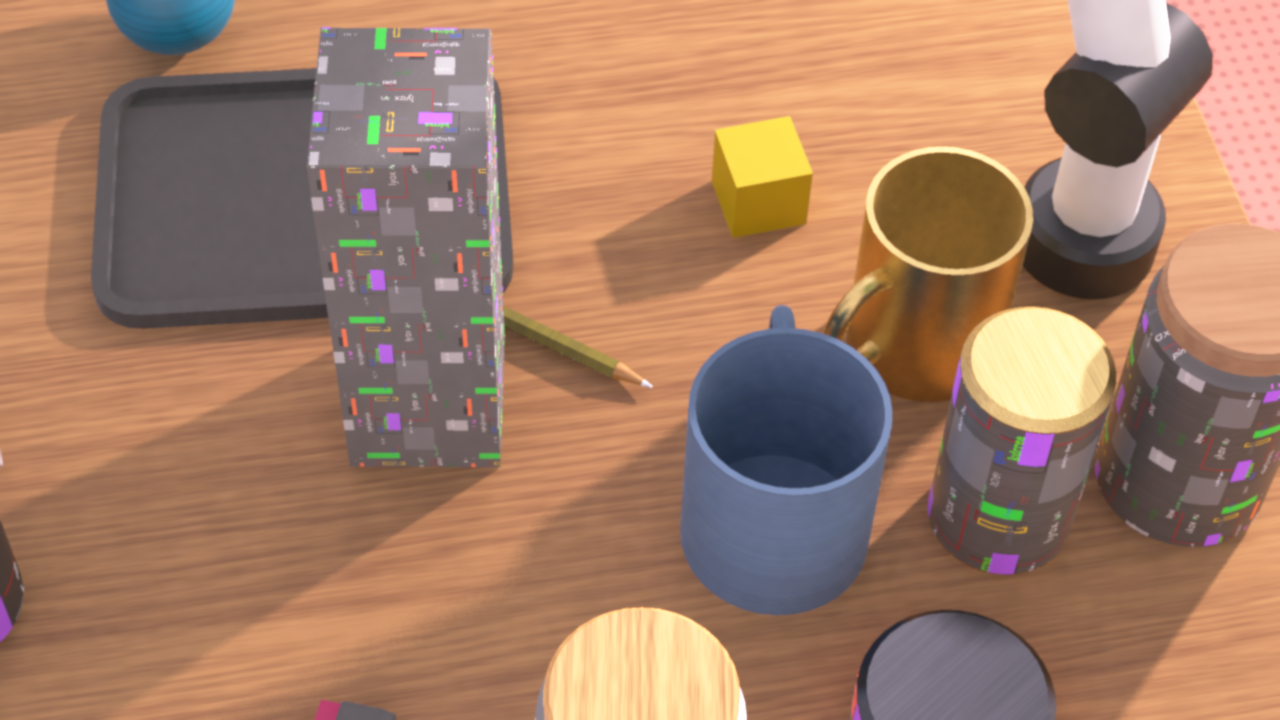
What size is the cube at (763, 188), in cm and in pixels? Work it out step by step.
Physical span ≈ 5.5 cm
Opposite edges: (751, 123), (772, 230)
Span in the image = √((772 − 751)² + (230 − 123)²) = 109 px
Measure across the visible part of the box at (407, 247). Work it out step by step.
Physical span ≈ 7.5 cm
Opposite edges: (319, 251), (499, 243)
Span in the image = √((499 − 319)² + (251 − 243)²) = 180 px
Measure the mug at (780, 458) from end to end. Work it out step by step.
Physical span ≈ 13.0 cm
Opposite edges: (752, 611), (805, 330)
Span in the image = √((805 − 752)² + (611 − 330)²) = 286 px
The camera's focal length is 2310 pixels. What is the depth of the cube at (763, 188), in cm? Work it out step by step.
Distance = focal length × physical span ÷ span in the image = 2310 × 5.5 ÷ 109 = 116.6 cm
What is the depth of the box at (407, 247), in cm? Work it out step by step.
Distance = focal length × physical span ÷ span in the image = 2310 × 7.5 ÷ 180 = 96.2 cm
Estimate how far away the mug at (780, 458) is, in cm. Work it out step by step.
Distance = focal length × physical span ÷ span in the image = 2310 × 13.0 ÷ 286 = 105.0 cm
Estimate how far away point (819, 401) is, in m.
1.04
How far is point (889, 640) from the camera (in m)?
0.99
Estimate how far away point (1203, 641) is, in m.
1.04
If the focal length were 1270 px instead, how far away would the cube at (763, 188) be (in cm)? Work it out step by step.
Distance = focal length × physical span ÷ span in the image = 1270 × 5.5 ÷ 109 = 64.1 cm
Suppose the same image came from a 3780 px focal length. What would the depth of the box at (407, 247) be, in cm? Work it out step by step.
Distance = focal length × physical span ÷ span in the image = 3780 × 7.5 ÷ 180 = 157.5 cm
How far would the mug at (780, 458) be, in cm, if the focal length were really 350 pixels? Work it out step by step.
Distance = focal length × physical span ÷ span in the image = 350 × 13.0 ÷ 286 = 15.9 cm
